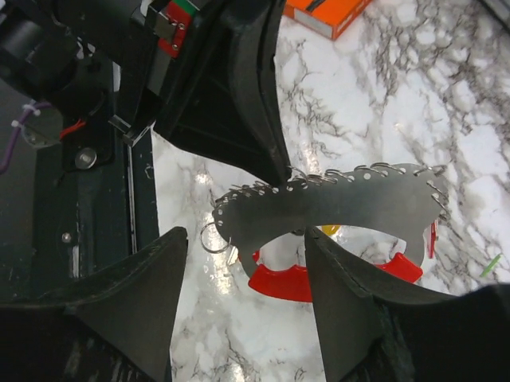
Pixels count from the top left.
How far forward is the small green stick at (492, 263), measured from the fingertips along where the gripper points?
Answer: about 52mm
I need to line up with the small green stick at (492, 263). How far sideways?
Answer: right by 226mm
